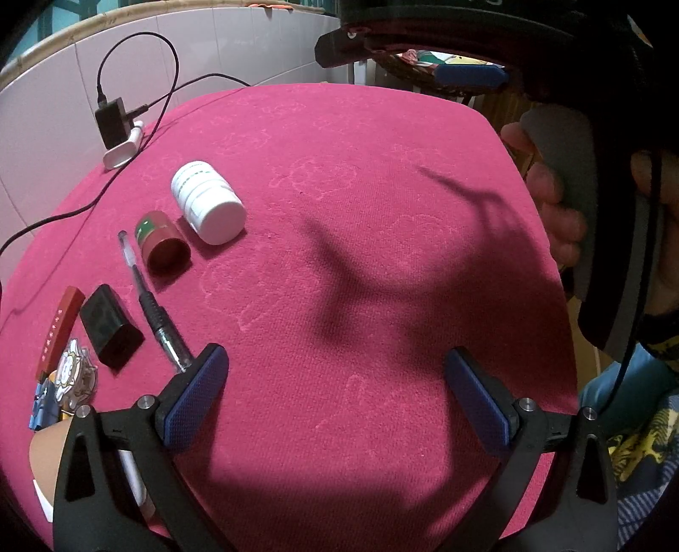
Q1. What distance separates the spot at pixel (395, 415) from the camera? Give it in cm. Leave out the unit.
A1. 9.8

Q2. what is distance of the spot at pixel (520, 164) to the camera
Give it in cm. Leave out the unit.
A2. 107.8

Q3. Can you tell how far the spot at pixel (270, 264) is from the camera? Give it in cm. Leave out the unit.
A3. 14.4

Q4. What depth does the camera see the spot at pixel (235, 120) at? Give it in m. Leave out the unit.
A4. 0.285

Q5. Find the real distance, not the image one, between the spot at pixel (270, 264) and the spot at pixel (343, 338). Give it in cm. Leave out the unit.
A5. 5.9

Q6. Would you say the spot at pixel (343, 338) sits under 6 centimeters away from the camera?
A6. No

